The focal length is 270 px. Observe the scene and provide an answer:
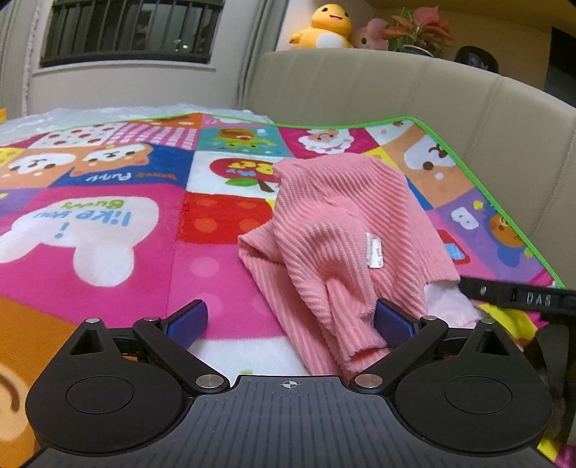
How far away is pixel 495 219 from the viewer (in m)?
0.362

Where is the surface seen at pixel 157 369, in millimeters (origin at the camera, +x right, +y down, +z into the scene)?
(-36, 35, 62)

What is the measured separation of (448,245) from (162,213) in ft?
1.180

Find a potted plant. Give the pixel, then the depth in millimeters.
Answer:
(421, 30), 574 millimeters

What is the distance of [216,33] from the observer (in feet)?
5.035

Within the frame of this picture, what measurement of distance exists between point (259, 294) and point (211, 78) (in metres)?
2.045

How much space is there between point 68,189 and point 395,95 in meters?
0.665

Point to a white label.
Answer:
[374, 250]

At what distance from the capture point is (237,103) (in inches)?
72.84

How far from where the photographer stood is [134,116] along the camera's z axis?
0.680 meters

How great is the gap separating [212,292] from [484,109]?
550 mm

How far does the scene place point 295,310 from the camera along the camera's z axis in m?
0.170

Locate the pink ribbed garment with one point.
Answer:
(345, 230)

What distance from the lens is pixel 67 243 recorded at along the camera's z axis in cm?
15.1

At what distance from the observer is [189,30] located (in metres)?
1.503

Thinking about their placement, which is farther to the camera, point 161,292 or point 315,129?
point 315,129

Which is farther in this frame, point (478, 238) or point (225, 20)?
point (225, 20)

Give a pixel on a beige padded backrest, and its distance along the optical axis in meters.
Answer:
(378,86), 0.589 meters

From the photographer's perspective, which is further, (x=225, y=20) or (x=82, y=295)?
(x=225, y=20)

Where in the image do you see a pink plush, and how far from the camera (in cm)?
[370,34], 100.4 cm

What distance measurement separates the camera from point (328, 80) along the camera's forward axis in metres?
0.741

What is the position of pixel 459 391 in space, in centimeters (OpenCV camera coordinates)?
(4.2, 3.8, 5.0)

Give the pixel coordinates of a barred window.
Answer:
(133, 30)
